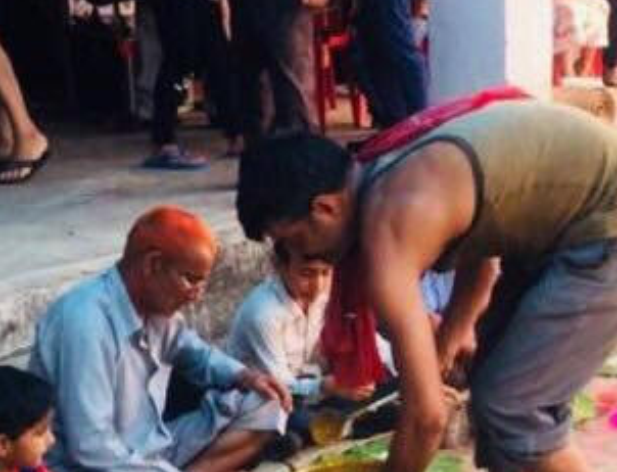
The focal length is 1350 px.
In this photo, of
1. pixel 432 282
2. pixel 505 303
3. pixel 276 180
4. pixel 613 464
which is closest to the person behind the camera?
pixel 276 180

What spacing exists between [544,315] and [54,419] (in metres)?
1.42

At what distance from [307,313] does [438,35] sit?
301cm

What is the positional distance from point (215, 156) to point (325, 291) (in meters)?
2.26

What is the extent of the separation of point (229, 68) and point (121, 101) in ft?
5.60

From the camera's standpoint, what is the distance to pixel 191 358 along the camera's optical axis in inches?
157

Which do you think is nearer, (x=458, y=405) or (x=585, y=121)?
(x=585, y=121)

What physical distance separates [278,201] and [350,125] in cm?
466

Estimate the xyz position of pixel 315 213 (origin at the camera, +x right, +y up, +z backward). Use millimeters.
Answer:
(16, 47, -2893)

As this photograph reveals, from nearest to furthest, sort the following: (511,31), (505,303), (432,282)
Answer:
(505,303), (432,282), (511,31)

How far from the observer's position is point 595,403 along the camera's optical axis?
4758 millimetres

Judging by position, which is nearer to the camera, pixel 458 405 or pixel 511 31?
pixel 458 405

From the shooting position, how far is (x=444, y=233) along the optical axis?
293 cm

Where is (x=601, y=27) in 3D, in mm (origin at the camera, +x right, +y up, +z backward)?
(1828, 1300, -8450)

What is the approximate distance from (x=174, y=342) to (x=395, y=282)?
1.23 meters

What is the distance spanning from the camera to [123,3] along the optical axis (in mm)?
7968

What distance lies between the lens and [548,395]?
3128 mm

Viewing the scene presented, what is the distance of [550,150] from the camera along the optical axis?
3066 mm

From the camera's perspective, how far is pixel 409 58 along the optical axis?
20.2ft

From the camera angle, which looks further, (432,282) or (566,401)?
(432,282)

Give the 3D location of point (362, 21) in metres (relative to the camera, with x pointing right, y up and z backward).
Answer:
(0.25, 0.97, -6.27)

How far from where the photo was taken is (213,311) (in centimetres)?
499

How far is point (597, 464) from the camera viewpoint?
4210mm
